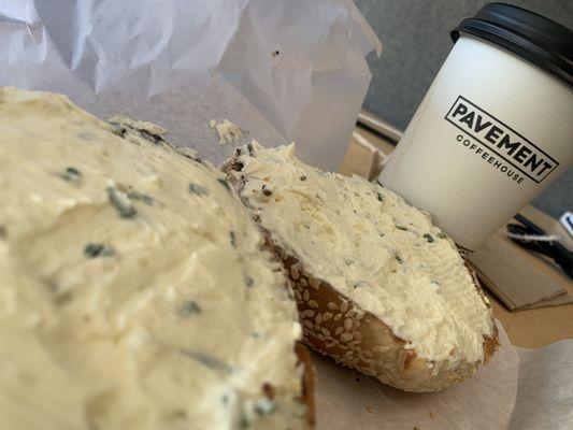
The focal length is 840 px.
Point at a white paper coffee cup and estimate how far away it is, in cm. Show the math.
Pixel: (485, 130)
Opposite edges: (442, 227), (539, 16)
Span in the image = √((539 − 442)² + (227 − 16)²) = 232 px
Actual span ≈ 8.8 cm
Depth = focal length × actual span ÷ span in the image = 840 × 8.8 ÷ 232 = 31.9 cm
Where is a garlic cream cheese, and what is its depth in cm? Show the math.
Pixel: (370, 252)
Opposite edges: (241, 153), (482, 338)
Span in the image = √((482 − 241)² + (338 − 153)²) = 304 px
Actual span ≈ 10.0 cm
Depth = focal length × actual span ÷ span in the image = 840 × 10.0 ÷ 304 = 27.6 cm
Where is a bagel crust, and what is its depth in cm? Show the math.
Pixel: (340, 301)
Opposite edges: (237, 153), (469, 376)
Span in the image = √((469 − 237)² + (376 − 153)²) = 322 px
Actual span ≈ 10.2 cm
Depth = focal length × actual span ÷ span in the image = 840 × 10.2 ÷ 322 = 26.6 cm
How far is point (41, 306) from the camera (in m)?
0.19
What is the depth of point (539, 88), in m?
0.30
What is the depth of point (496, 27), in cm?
30.2
